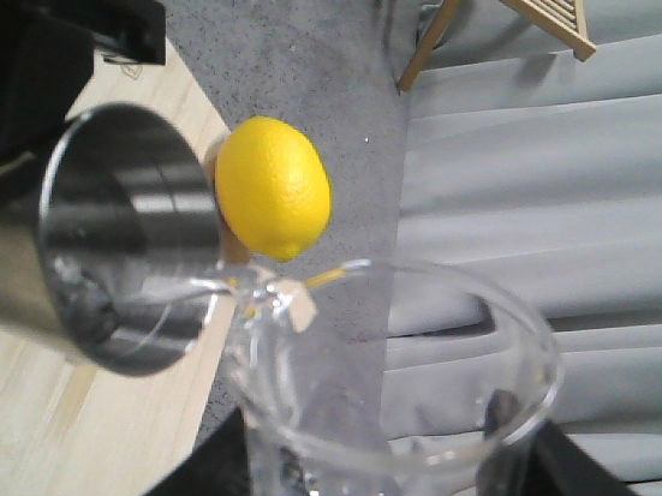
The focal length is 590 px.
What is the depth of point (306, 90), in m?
0.549
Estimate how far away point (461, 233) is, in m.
0.779
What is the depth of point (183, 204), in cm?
12.0
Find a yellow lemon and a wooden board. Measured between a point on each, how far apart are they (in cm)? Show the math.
Yellow lemon: pixel (273, 186), depth ≈ 32.3 cm
Wooden board: pixel (89, 435), depth ≈ 25.1 cm
Gap across the image ≈ 13.2 cm
Depth gap = 32.3 − 25.1 = 7.2 cm
Straight-line distance = √(gap across the image² + depth gap²) = √(13.2² + 7.2²) = 15.0 cm
